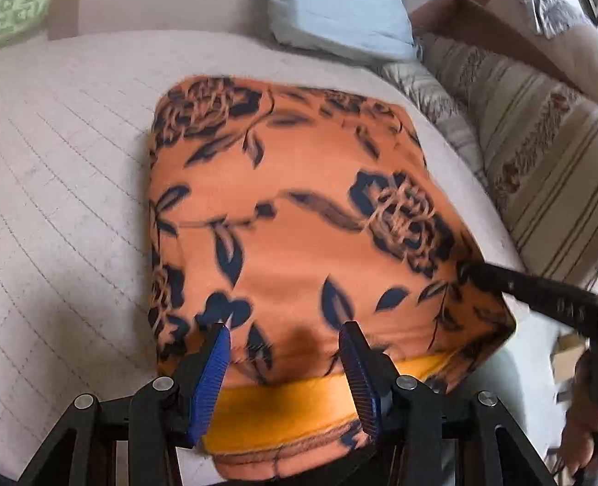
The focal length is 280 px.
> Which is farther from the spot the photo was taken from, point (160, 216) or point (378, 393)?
point (160, 216)
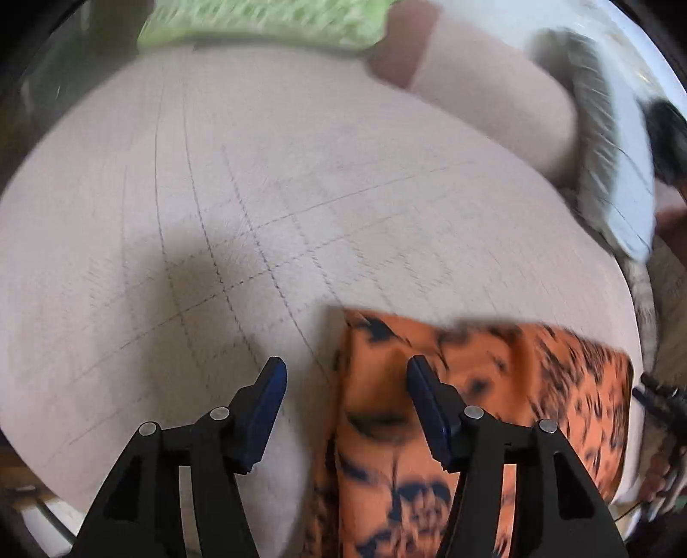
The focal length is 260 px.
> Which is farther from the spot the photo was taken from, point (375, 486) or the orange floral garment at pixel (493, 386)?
the orange floral garment at pixel (493, 386)
